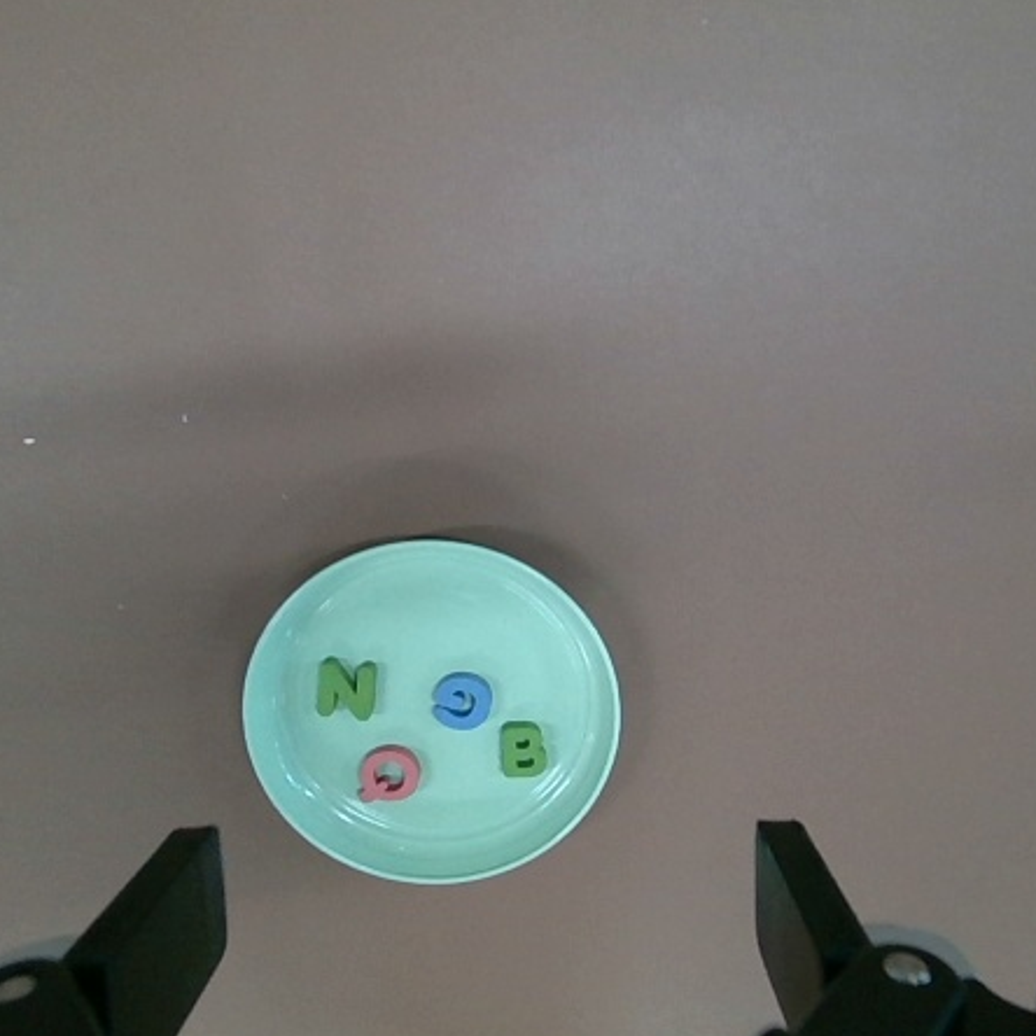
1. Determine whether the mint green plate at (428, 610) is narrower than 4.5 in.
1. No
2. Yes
1
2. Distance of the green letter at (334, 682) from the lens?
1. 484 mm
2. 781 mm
1
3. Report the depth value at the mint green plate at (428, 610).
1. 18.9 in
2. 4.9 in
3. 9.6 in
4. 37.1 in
1
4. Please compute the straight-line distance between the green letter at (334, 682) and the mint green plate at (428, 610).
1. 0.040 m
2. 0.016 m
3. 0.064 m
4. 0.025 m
3
